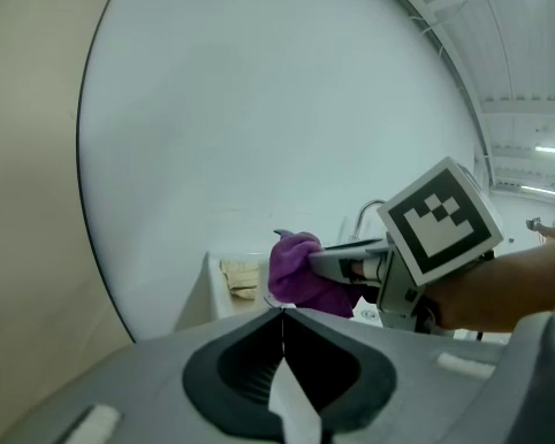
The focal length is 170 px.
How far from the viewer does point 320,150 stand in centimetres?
56.3

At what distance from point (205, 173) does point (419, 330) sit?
1.660 ft

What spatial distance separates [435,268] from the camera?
0.278 ft

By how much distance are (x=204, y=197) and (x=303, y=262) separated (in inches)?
13.51

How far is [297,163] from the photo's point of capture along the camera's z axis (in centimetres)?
53.9

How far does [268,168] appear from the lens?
1.655ft

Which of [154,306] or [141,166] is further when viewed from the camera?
[154,306]

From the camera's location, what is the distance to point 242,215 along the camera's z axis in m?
0.50

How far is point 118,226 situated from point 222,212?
288 millimetres

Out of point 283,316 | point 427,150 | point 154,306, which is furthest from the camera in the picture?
point 427,150

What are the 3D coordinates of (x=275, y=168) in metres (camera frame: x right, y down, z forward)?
(-0.005, -0.163, 0.513)

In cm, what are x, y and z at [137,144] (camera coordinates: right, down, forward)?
(-35.4, -19.6, 34.9)

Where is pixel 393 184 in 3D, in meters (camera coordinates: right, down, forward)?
(0.586, -0.190, 0.773)

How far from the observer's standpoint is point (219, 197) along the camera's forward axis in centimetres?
46.3

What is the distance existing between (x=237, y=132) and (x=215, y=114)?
0.258 ft

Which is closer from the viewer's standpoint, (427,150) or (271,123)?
(271,123)

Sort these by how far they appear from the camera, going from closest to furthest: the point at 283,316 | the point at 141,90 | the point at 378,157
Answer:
the point at 283,316 → the point at 141,90 → the point at 378,157

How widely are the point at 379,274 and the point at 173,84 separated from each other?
0.59m

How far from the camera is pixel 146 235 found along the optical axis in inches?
15.72

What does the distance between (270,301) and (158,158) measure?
0.43m

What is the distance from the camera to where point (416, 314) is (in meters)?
0.11

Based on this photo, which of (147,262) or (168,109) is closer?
(168,109)

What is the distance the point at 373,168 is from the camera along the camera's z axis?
0.69 m
